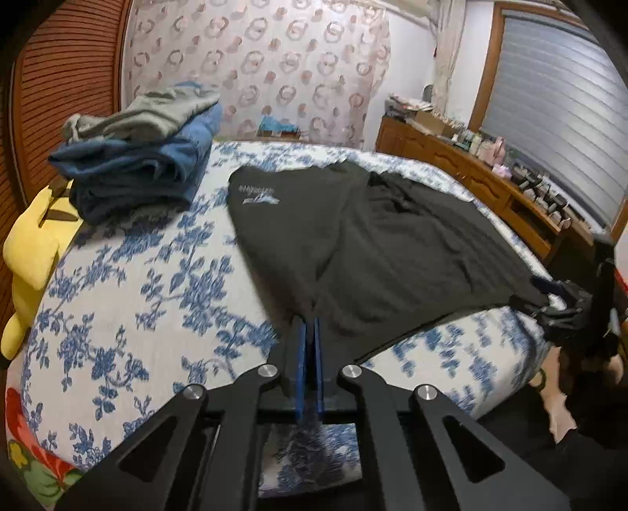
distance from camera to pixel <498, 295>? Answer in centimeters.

Maybe 19.8 centimeters.

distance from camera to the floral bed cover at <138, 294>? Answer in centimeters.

Maybe 13.8 centimeters.

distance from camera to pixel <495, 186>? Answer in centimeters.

Maybe 105.8 centimeters.

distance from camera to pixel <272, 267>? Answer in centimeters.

Maybe 16.9 centimeters.

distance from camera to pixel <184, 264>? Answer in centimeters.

Maybe 16.7 centimeters.

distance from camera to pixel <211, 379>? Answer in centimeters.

Maybe 11.1 centimeters.

